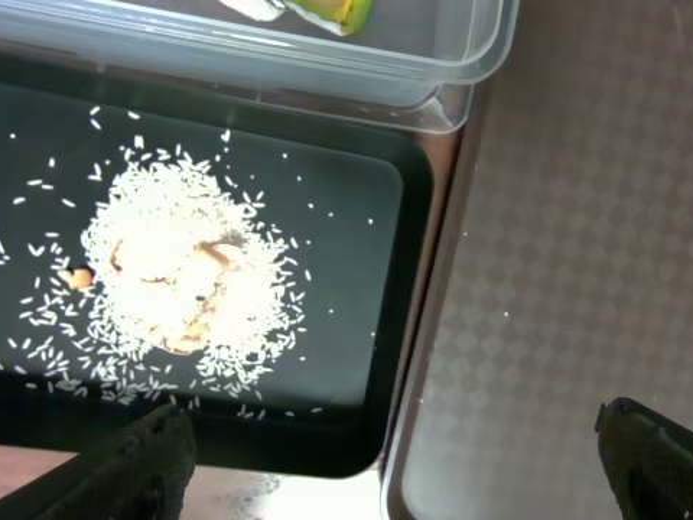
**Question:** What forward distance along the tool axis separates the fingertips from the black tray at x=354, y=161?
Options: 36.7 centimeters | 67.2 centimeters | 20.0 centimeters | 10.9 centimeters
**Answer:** 20.0 centimeters

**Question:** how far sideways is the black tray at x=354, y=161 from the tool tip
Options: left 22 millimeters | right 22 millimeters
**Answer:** left 22 millimeters

